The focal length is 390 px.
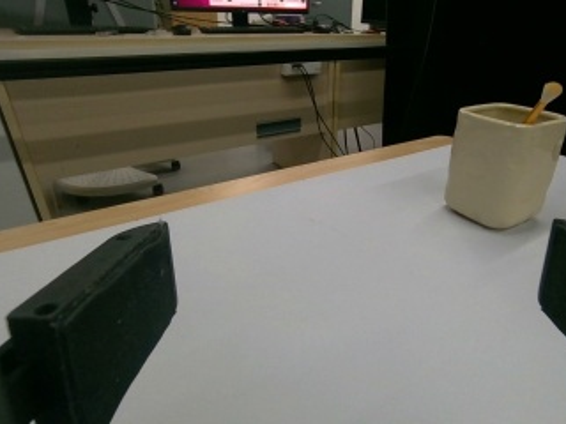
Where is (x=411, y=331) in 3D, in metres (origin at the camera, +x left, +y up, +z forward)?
(-0.086, -0.080, 0.251)

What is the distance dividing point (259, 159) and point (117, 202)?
0.785m

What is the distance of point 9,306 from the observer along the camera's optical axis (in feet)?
0.956

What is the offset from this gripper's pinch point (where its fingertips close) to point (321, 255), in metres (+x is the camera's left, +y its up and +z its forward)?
(-0.014, -0.031, 0.225)

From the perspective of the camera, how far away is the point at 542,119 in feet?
1.157

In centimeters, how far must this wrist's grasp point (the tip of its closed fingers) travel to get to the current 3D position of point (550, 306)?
5.3

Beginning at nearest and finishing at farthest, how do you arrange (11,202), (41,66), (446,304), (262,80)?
1. (446,304)
2. (41,66)
3. (11,202)
4. (262,80)

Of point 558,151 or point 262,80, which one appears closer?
point 558,151

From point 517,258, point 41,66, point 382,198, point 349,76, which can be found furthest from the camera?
point 349,76

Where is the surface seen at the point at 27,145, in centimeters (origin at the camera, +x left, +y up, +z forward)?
(75.9, 19.8, 121.1)

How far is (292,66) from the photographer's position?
1.482 meters

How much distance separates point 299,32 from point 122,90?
30.49 inches

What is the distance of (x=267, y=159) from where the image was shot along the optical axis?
2.227 metres

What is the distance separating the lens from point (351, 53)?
4.198ft

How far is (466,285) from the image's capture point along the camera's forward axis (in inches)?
11.42

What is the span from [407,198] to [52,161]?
47.41 inches

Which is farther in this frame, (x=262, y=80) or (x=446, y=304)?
(x=262, y=80)

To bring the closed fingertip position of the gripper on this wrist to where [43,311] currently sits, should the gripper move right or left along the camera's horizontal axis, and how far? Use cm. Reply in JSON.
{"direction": "left", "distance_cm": 5.5}

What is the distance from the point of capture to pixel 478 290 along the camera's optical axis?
0.931 feet

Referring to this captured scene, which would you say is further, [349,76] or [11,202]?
[349,76]

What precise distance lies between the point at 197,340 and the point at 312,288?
92mm

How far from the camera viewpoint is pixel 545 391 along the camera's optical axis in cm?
20.3

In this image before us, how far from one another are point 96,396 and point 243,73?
1463 millimetres

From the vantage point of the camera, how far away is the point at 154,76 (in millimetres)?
1286

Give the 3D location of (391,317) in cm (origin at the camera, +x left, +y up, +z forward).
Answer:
(-7.6, -7.4, 26.3)

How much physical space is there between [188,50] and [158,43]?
0.318 feet

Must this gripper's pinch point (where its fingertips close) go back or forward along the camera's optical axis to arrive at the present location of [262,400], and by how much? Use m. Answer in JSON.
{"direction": "forward", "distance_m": 0.099}
